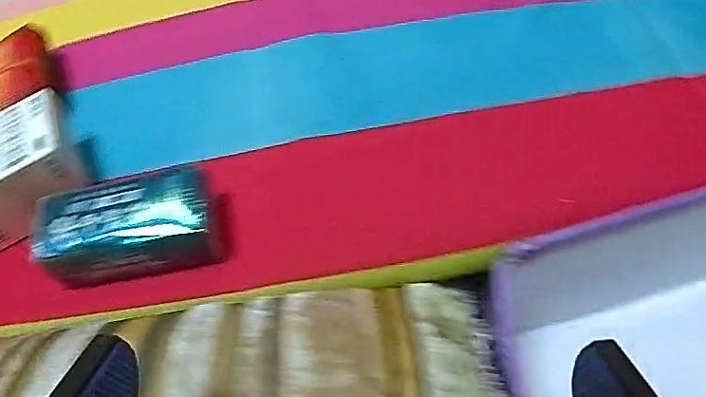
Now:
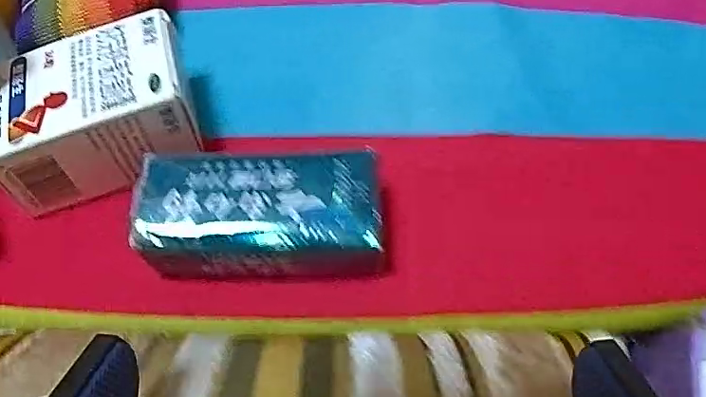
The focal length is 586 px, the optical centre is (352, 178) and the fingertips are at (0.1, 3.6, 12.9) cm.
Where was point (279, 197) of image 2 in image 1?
[128, 211]
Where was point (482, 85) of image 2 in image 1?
[305, 102]
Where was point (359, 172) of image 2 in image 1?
[187, 183]
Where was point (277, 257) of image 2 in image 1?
[140, 258]
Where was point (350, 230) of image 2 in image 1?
[179, 225]
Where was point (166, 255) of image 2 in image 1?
[62, 269]
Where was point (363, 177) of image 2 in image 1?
[190, 186]
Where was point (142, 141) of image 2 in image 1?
[39, 189]
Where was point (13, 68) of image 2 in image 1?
out of view
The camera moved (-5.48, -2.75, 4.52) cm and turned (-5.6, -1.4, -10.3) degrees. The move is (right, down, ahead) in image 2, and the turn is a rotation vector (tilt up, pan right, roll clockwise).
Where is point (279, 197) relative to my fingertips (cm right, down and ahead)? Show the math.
Same point in image 1: (128, 211)
Lens distortion: too large to triangulate
Depth by eye: about 15.7 cm
Right of the camera = (x - centre x) * depth / focal length = (279 - 352) * 15.7 / 586 = -2.0 cm
Down from the camera = (y - centre y) * depth / focal length = (197 - 178) * 15.7 / 586 = 0.5 cm
From the fingertips = (right, down, depth) - fingertips = (-2.0, 0.5, 15.7) - (0.1, 3.6, 12.9) = (-2.1, -3.1, 2.8) cm
Would closing now pinch that exact spot? no
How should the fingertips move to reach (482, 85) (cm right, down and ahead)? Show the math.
Same point in image 1: (305, 102)
Lens distortion: small
Corrected for the turn = (305, 102) rotated by (5.6, 1.4, 10.3) degrees = (338, 37)
Shift in x = 338 - 482 = -144 px
Pixels from centre = 338 - 352 = -14 px
Depth = (focal length * move right - pixels from centre * move ahead) / shift = (586 * (-5.48) - (-14) * 4.52) / (-144) = (-3211.28 - (-63.28)) / (-144) = -3148 / (-144) = 21.9 cm
Right of the camera = (x - centre x) * depth / focal length = (482 - 352) * 21.9 / 586 = 4.9 cm
Down from the camera = (y - centre y) * depth / focal length = (85 - 178) * 21.9 / 586 = -3.5 cm
From the fingertips = (right, down, depth) - fingertips = (4.9, -3.5, 21.9) - (0.1, 3.6, 12.9) = (4.8, -7.1, 9.0) cm
Would closing now pinch that exact spot? no
